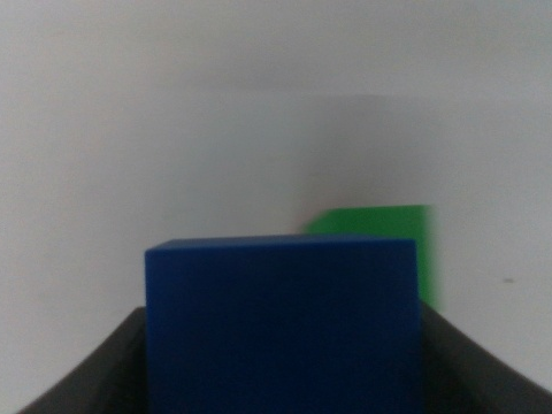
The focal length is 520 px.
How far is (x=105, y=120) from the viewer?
319 mm

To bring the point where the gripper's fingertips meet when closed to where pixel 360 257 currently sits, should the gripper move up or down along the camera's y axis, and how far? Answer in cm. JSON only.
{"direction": "up", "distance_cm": 2.1}

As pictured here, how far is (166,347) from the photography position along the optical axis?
0.314 feet

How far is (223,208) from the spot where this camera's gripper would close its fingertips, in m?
0.209

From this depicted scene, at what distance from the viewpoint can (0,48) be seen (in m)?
0.315

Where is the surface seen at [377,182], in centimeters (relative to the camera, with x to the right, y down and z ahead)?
(6.7, -1.6, 34.7)

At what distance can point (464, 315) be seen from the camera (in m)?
0.341

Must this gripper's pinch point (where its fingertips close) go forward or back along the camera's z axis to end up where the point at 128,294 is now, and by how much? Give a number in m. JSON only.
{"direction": "forward", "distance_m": 0.185}

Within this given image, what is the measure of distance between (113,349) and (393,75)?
0.313 m

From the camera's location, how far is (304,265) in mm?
101

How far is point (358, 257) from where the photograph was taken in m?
0.103

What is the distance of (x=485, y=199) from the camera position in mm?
359

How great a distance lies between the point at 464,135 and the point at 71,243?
0.267m

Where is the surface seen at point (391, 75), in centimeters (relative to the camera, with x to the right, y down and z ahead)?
(8.0, -9.1, 36.3)

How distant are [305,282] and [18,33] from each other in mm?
299

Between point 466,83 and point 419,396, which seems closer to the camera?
point 419,396

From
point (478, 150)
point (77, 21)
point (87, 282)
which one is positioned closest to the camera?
point (87, 282)

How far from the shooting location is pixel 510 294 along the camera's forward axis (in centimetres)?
35.0

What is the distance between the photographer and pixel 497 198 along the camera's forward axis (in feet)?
1.185

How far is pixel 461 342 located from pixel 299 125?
262 mm

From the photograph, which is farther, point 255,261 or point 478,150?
point 478,150

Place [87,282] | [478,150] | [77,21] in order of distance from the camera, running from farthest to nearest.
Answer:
1. [478,150]
2. [77,21]
3. [87,282]

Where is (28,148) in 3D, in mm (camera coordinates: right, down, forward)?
(-147, -35, 308)

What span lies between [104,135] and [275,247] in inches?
9.72

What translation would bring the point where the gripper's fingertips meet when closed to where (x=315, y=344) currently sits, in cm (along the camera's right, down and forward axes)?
(0.6, -0.5, -2.1)

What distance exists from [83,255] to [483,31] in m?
0.316

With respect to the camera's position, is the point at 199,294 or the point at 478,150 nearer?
the point at 199,294
